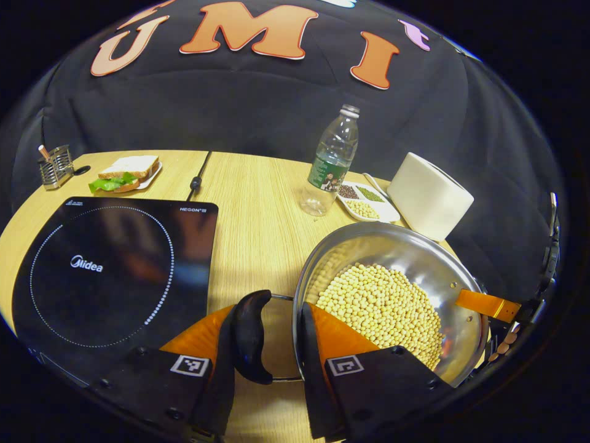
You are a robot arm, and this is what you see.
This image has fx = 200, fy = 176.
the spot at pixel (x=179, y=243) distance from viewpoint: 18 cm
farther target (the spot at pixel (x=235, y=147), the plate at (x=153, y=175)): the spot at pixel (x=235, y=147)
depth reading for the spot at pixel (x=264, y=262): 25 cm
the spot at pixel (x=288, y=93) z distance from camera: 46 cm
